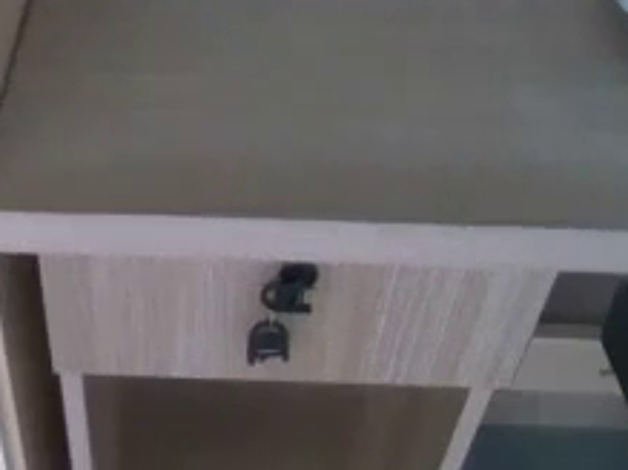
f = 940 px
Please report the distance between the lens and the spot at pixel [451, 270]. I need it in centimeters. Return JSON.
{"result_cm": 54.6}
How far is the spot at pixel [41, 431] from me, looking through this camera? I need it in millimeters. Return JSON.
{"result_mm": 669}
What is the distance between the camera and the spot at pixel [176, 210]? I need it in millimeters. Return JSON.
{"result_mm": 494}
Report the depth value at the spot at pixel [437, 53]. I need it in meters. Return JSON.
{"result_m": 0.632}
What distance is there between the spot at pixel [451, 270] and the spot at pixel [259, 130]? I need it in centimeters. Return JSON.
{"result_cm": 13.5}
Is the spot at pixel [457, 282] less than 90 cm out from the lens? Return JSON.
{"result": true}
